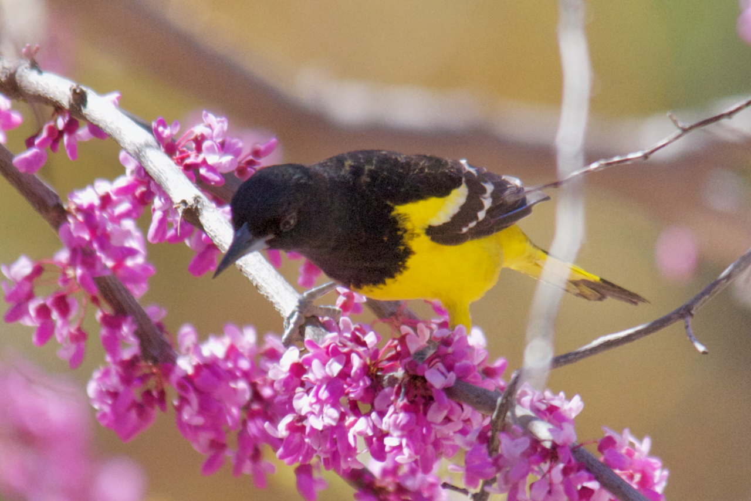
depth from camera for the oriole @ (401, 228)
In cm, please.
Approximately 38.8 centimeters.

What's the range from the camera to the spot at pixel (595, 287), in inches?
18.2 inches.

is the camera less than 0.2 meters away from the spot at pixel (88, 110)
no

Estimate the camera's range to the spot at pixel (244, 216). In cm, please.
Depth: 33.3 centimeters.

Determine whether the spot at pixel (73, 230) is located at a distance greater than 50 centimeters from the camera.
no

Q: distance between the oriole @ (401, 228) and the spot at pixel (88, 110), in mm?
126 millimeters or so.

